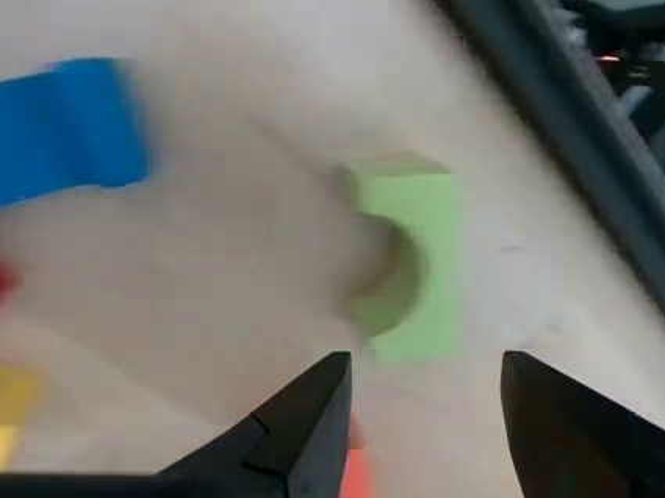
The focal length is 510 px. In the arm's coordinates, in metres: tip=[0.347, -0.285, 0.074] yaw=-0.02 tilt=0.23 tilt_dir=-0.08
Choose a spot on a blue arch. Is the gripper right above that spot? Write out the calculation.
Blue arch: at (7, 141)
Where the gripper would land: (358, 257)
Offset right in the image ≈ -0.095 m
Offset up in the image ≈ 0.043 m
Image right, in the arm's axes = (cos(yaw), sin(yaw)) = (cos(-0.02), sin(-0.02)) = (1.000, -0.020)
Image up, in the arm's axes = (-sin(yaw), cos(yaw)) = (0.020, 1.000)
Move = offset right * image right + offset up * image up = -0.095 * (1.000, -0.020) + 0.043 * (0.020, 1.000) = (-0.094, 0.045) m
New position = tip + move = (0.347, -0.285) + (-0.094, 0.045) = (0.253, -0.240) m
Length of the move = sqrt((-0.094)^2 + 0.045^2) = 0.104 m
Lined up (within 0.02 m)? 0.104 >= 0.02, so no
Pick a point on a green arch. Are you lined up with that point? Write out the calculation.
Green arch: at (406, 265)
Where the gripper would land: (358, 257)
Offset right in the image ≈ 0.015 m
Offset up in the image ≈ -0.001 m
Image right, in the arm's axes = (cos(yaw), sin(yaw)) = (cos(-0.02), sin(-0.02)) = (1.000, -0.020)
Image up, in the arm's axes = (-sin(yaw), cos(yaw)) = (0.020, 1.000)
Move = offset right * image right + offset up * image up = 0.015 * (1.000, -0.020) + (-0.001) * (0.020, 1.000) = (0.015, -0.001) m
New position = tip + move = (0.347, -0.285) + (0.015, -0.001) = (0.362, -0.286) m
Length of the move = sqrt(0.015^2 + (-0.001)^2) = 0.015 m
Lined up (within 0.02 m)? 0.015 < 0.02, so yes
